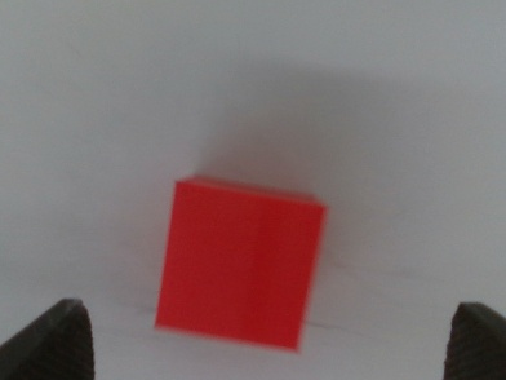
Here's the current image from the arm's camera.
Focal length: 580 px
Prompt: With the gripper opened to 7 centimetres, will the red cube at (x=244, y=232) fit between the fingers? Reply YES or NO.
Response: YES

